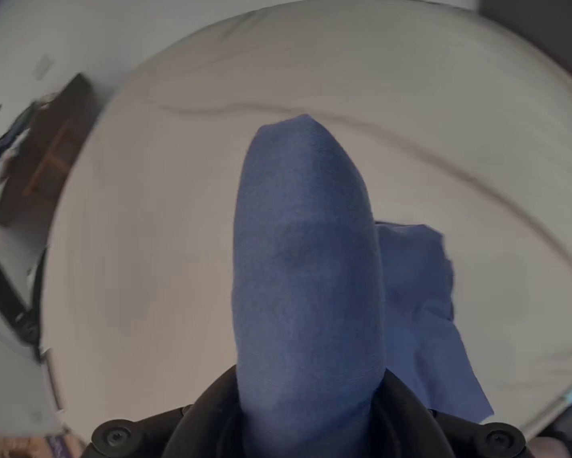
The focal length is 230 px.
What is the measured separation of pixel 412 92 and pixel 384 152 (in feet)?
0.50

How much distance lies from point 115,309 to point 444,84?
0.62 m

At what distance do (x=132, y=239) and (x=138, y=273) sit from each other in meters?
0.06

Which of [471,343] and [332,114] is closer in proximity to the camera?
[471,343]

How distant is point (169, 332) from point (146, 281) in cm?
7.9

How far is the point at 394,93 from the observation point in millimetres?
287

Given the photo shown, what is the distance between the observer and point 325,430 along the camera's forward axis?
0.06m

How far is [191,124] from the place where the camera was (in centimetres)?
37.5

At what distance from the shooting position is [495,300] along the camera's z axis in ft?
0.48

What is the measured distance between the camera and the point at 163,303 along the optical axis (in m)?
0.24

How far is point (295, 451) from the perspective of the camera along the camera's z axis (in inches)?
2.13

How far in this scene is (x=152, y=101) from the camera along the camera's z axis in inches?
20.05

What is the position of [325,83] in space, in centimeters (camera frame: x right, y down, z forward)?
(5.9, -24.3, 33.0)

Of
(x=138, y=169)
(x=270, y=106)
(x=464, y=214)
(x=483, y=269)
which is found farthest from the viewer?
(x=138, y=169)

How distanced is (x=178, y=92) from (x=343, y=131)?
457 mm

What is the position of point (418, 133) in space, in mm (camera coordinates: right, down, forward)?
(164, -128, 245)

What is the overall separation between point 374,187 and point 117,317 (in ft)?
1.22

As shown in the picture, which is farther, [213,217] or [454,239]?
[213,217]

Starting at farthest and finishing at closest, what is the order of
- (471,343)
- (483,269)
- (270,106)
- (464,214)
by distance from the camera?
(270,106) > (464,214) > (483,269) > (471,343)

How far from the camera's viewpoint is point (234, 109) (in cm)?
35.6

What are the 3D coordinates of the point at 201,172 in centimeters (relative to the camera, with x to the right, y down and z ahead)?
(-11.9, -8.0, 30.7)

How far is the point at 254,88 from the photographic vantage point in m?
0.37

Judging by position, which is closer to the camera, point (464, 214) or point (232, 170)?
point (464, 214)
